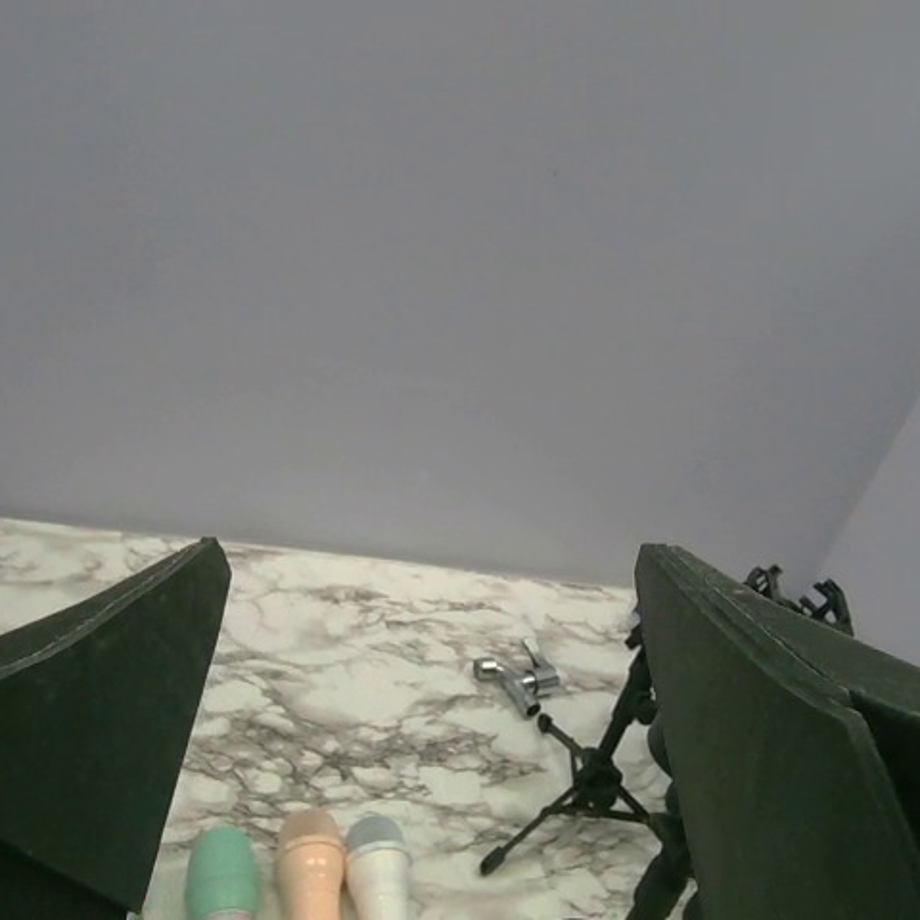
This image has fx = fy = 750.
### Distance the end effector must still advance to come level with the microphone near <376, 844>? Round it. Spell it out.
two inches

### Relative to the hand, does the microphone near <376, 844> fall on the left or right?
left

